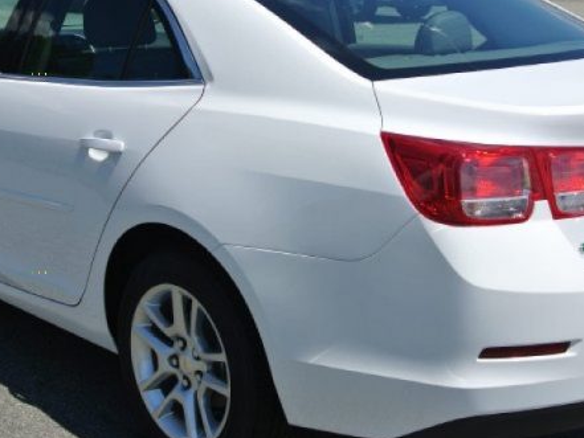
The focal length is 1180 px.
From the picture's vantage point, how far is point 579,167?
3234mm

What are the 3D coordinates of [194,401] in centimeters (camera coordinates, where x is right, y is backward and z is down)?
(-32, -390, 60)

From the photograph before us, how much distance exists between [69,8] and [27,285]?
1077mm

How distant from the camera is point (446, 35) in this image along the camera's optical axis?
4.08 m

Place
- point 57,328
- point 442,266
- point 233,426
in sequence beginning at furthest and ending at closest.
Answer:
1. point 57,328
2. point 233,426
3. point 442,266

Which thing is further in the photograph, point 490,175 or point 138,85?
point 138,85

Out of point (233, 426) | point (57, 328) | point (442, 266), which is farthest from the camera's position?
point (57, 328)

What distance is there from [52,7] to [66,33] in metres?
0.16

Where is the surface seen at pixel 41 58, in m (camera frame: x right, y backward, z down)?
(-0.96, -4.55, -0.62)

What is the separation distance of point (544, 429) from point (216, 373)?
1.08 m

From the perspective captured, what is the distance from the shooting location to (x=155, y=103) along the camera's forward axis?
391 centimetres

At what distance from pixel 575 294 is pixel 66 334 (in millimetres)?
2814

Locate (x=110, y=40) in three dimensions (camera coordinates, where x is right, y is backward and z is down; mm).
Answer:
(-659, -4284, -650)

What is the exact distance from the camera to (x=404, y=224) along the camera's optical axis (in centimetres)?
318

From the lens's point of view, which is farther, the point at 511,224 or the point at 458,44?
the point at 458,44

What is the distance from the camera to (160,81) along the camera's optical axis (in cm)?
399

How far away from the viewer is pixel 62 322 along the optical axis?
4.41 metres

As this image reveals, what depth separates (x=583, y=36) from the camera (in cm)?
435

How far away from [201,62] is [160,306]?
82 cm

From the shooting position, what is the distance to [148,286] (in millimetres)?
3888

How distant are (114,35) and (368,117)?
1.31m

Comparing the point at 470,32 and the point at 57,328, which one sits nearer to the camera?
the point at 470,32

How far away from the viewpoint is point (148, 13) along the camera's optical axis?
164 inches
